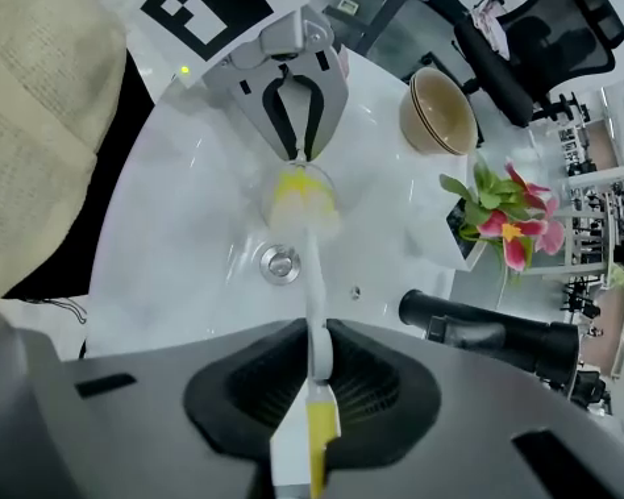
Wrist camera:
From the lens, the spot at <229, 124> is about 167 millimetres away.
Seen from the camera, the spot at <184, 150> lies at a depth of 158 millimetres.
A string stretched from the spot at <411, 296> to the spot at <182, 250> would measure 250 millimetres.
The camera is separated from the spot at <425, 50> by 861 millimetres.
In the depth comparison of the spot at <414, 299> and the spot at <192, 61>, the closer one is the spot at <192, 61>.
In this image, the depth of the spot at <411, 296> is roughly 222 millimetres.
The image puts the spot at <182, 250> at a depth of 168 millimetres.
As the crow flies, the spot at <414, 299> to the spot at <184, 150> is 291 millimetres.
